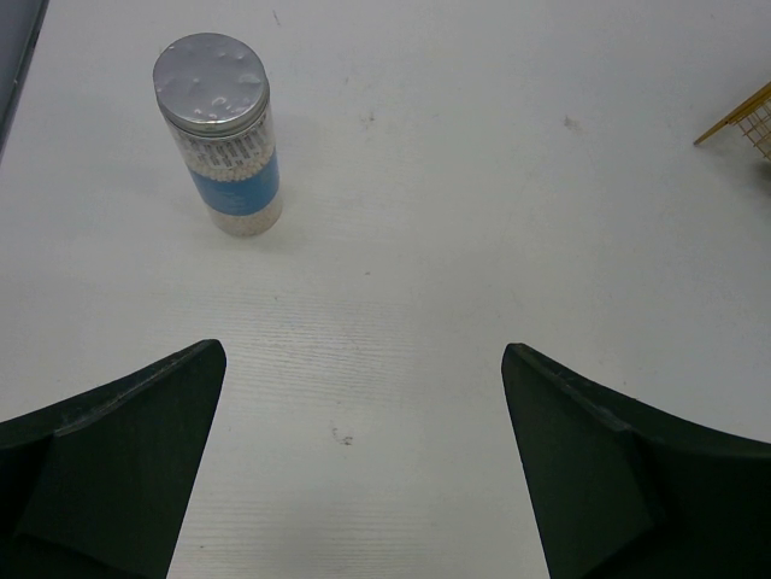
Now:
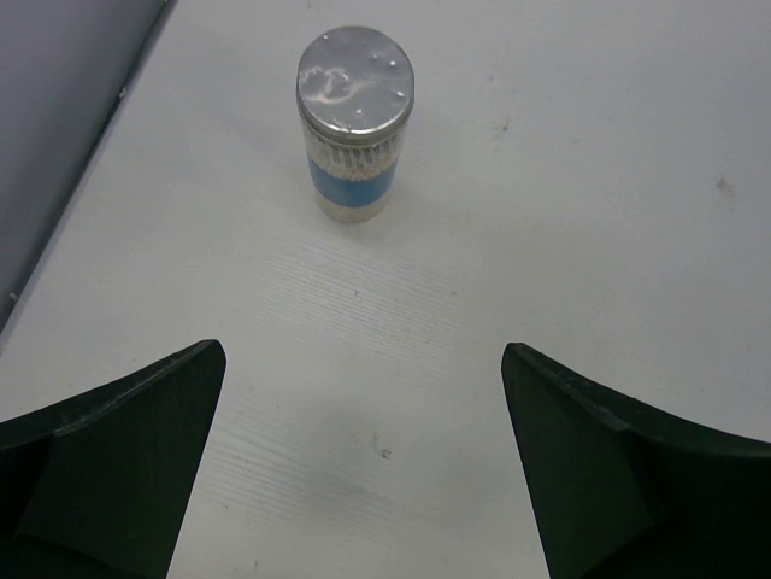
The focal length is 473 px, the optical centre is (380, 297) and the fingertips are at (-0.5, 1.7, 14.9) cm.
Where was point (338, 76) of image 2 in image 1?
[193, 79]
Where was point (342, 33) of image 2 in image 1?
[187, 41]
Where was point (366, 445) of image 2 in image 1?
[326, 436]
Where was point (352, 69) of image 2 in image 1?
[204, 70]
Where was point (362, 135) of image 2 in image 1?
[228, 123]
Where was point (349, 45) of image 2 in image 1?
[196, 50]
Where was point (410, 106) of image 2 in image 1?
[266, 91]
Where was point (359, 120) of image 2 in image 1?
[222, 110]
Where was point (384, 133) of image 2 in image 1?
[249, 118]
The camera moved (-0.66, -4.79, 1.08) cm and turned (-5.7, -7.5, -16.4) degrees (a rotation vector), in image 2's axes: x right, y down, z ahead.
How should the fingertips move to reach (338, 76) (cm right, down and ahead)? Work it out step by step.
Same point in image 1: (193, 79)
Lens distortion: small
Without the rotation = (193, 79) rotated by (5.7, 7.5, 16.4) degrees = (328, -9)
Shift in y = -9 − 76 = -85 px
Pixels from centre = -9 − 297 = -306 px
Depth = (focal length × move down − pixels from centre × move ahead) ÷ shift = (473 × (-4.79) − (-306) × 1.08) ÷ (-85) = (-2265.67 − (-330.48)) ÷ (-85) = -1935.19 ÷ (-85) = 22.8 cm
Right of the camera = (x − centre x) × depth ÷ focal length = (338 − 380) × 22.8 ÷ 473 = -2.0 cm
Down from the camera = (y − centre y) × depth ÷ focal length = (76 − 297) × 22.8 ÷ 473 = -10.7 cm
From the fingertips = (right, down, depth) − fingertips = (-2.0, -10.7, 22.8) − (-0.5, 1.7, 14.9) = (-1.5, -12.4, 7.9) cm
Between the fingers? no
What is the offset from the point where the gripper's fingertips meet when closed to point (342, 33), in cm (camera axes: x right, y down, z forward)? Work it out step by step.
Same point in image 1: (187, 41)
Lens distortion: small
Without the rotation = (187, 41) rotated by (5.7, 7.5, 16.4) degrees = (333, -51)
Shift in y = -51 − 33 = -84 px
Pixels from centre = -51 − 297 = -348 px
Depth = (focal length × move down − pixels from centre × move ahead) ÷ shift = (473 × (-4.79) − (-348) × 1.08) ÷ (-84) = (-2265.67 − (-375.84)) ÷ (-84) = -1889.83 ÷ (-84) = 22.5 cm
Right of the camera = (x − centre x) × depth ÷ focal length = (342 − 380) × 22.5 ÷ 473 = -1.8 cm
Down from the camera = (y − centre y) × depth ÷ focal length = (33 − 297) × 22.5 ÷ 473 = -12.6 cm
From the fingertips = (right, down, depth) − fingertips = (-1.8, -12.6, 22.5) − (-0.5, 1.7, 14.9) = (-1.3, -14.3, 7.6) cm
Between the fingers? no
